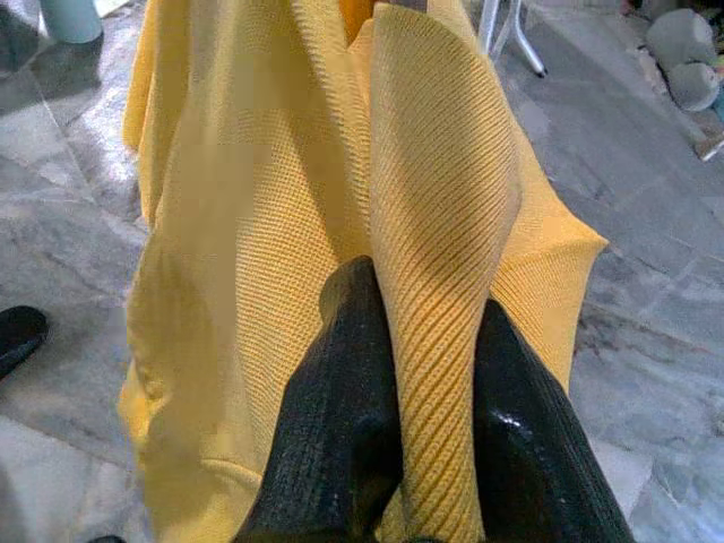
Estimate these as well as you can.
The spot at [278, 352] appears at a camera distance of 10 cm.
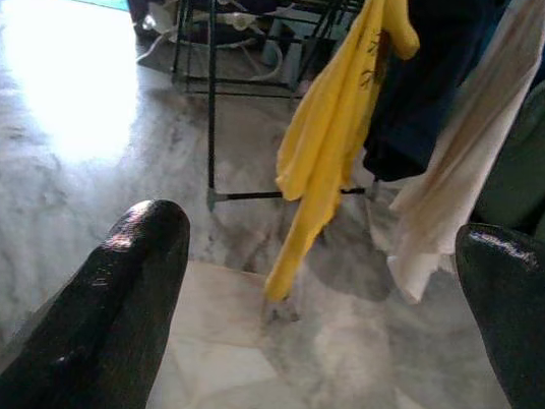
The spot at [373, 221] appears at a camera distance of 131 cm.
